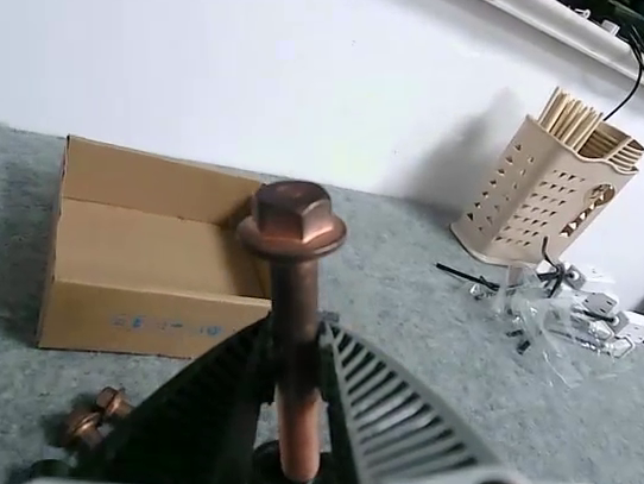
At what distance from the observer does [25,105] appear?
16.87 inches

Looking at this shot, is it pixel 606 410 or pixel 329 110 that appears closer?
pixel 606 410

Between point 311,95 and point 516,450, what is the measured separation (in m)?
0.357

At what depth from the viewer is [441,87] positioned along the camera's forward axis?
1.918 ft

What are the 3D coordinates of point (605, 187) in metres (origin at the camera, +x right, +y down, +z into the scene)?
(0.320, -0.062, 0.613)

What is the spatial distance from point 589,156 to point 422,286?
0.275m

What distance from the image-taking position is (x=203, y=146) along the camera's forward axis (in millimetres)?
516

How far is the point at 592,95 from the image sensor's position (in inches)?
27.17

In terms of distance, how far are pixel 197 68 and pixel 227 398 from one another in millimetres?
417

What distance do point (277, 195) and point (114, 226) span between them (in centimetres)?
31.3

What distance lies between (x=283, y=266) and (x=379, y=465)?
0.141ft

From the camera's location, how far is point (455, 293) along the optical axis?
536mm

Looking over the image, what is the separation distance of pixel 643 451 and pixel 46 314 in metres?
0.470

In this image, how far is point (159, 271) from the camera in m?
0.370

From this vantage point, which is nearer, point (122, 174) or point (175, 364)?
point (175, 364)

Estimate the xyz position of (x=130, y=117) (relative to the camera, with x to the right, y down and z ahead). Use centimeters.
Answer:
(-16.7, -10.9, 46.8)

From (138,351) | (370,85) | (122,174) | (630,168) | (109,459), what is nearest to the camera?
(109,459)

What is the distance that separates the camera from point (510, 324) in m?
0.528

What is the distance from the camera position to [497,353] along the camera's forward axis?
1.563ft

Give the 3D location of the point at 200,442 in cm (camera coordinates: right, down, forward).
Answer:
(-2.0, 3.3, 8.8)

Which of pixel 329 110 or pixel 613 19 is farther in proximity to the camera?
pixel 613 19

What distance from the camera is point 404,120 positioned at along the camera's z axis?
595 mm

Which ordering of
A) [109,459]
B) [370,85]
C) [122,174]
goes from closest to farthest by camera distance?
[109,459], [122,174], [370,85]
